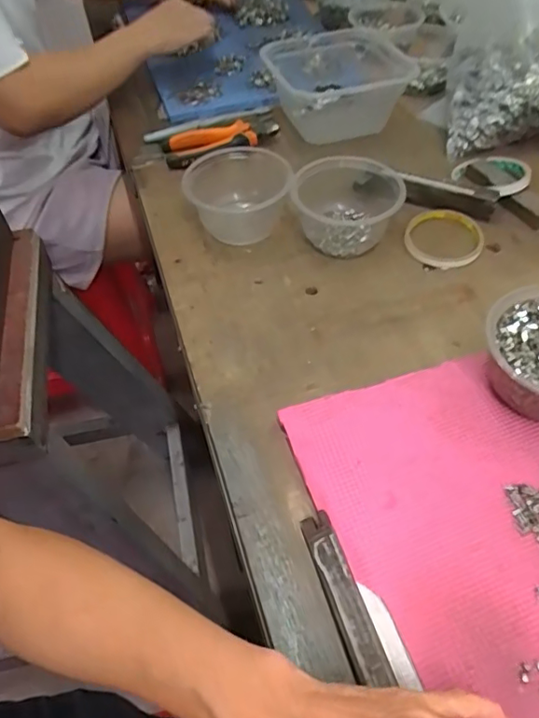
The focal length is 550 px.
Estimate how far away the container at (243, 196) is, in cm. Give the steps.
Edge pixels: (181, 183), (291, 183)
True size across the line of sight ≈ 12.2 cm
Size in pixels = 291 - 181 = 110 px
Distance = focal length × true size / size in pixels = 550 × 12.2 / 110 = 61.0 cm
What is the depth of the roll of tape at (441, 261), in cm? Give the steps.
Edge pixels: (403, 240), (484, 240)
True size across the line of sight ≈ 8.8 cm
Size in pixels = 484 - 403 = 81 px
Distance = focal length × true size / size in pixels = 550 × 8.8 / 81 = 59.8 cm
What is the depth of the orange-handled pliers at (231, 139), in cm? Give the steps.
Edge pixels: (164, 158), (277, 123)
True size across the line of sight ≈ 15.3 cm
Size in pixels = √((277 - 164)² + (158 - 123)²) = 118 px
Distance = focal length × true size / size in pixels = 550 × 15.3 / 118 = 71.3 cm
